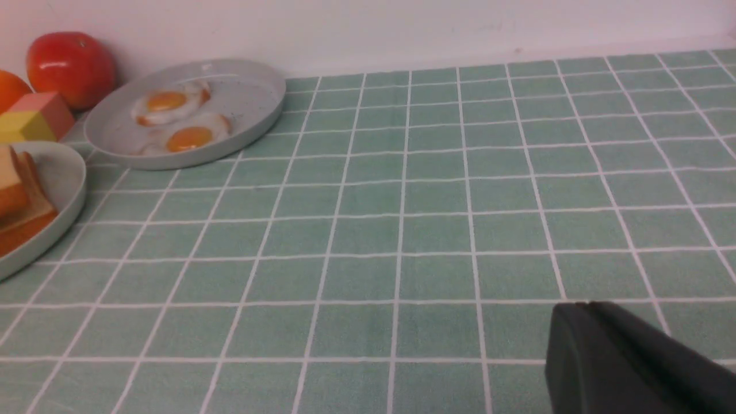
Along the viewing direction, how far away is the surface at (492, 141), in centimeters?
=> I'd estimate 43.2 centimeters.
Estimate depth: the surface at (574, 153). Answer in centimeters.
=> 40.7 centimeters or so.
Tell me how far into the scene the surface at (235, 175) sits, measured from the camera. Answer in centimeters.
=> I'd say 43.2 centimeters.
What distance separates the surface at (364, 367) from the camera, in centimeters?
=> Looks like 27.9 centimeters.
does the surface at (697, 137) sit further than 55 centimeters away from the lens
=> No.
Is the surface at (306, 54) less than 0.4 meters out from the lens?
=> No.
